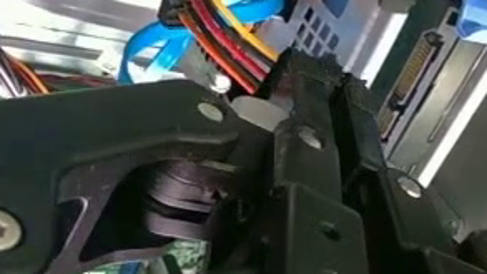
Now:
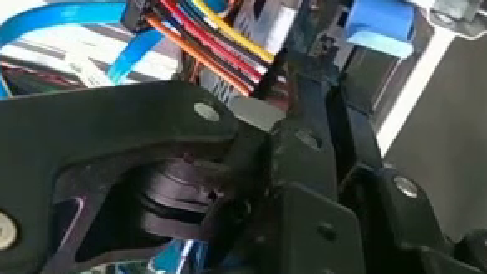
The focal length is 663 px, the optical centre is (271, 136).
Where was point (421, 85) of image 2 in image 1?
out of view
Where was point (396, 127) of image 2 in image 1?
[477, 100]
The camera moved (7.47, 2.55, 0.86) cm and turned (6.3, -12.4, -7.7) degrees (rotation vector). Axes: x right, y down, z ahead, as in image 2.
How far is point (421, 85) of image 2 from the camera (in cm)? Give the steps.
In image 1: out of view, so can't triangulate
Depth ≈ 17.8 cm
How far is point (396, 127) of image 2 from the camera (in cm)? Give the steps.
In image 1: (477, 100)
Lens distortion: small
Without the rotation = (477, 100) rotated by (-6.3, 12.4, 7.7) degrees = (647, 214)
Shift in x = 647 − 396 = 251 px
Pixels from centre = 647 − 271 = 376 px
Depth = (focal length × move right − pixels from centre × move ahead) ÷ shift = (663 × 7.47 − 376 × 0.86) ÷ 251 = (4952.61 − 323.36) ÷ 251 = 4629.25 ÷ 251 = 18.4 cm
